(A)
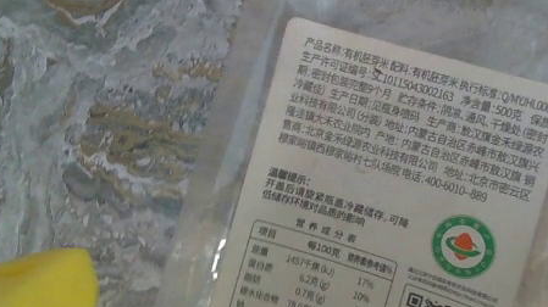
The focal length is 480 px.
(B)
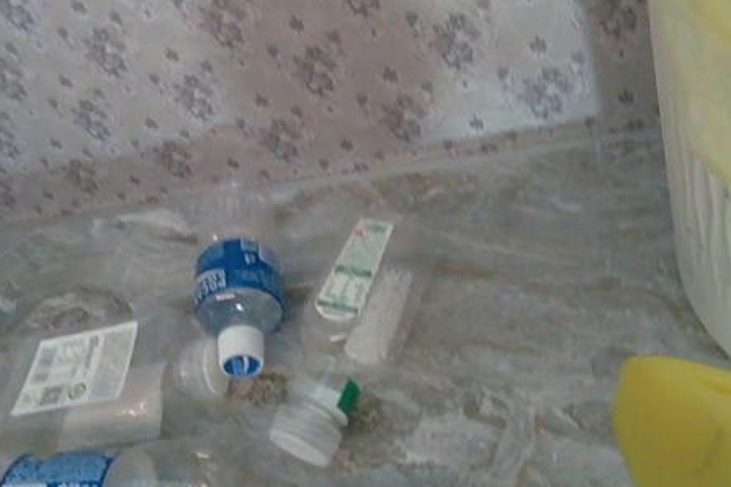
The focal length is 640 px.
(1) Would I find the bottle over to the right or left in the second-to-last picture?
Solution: right
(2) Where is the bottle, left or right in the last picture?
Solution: left
